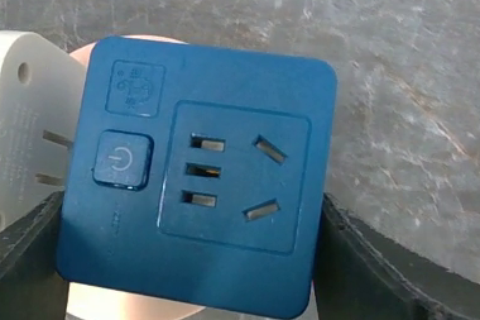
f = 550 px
(1) When the pink round socket is dragged toward the photo's centre, which side of it trails, left or right?
Solution: left
(2) Which way would you flick the pink round socket, left or right from the camera's view, to widen its gap to the dark blue cube adapter?
Solution: left
(3) Considering only the dark blue cube adapter and the pink round socket, is the pink round socket in the foreground or the background?
Solution: the background
(4) A gripper starting at the camera moves straight at a fixed speed. Which of the pink round socket or the dark blue cube adapter takes more time to reach?
Solution: the pink round socket
